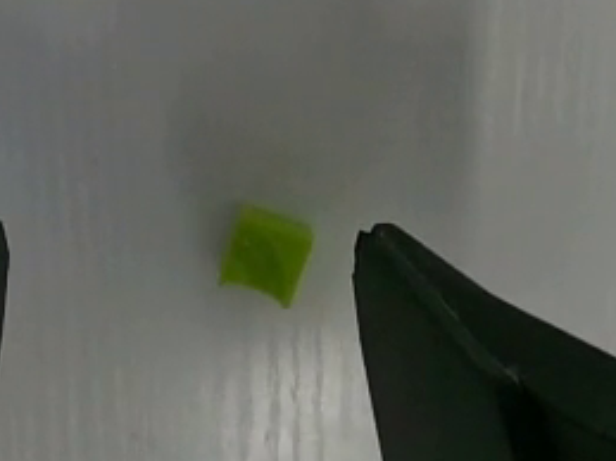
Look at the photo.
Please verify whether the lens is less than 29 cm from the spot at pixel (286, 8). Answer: yes
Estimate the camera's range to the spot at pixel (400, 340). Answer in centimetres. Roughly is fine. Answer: About 12 cm.
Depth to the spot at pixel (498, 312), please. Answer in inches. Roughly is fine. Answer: 4 in or so.
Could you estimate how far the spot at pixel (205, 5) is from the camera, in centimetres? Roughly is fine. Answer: The depth is 19 cm.
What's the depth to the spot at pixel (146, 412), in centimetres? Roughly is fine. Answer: 21 cm from the camera.
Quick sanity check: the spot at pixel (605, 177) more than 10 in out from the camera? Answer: no
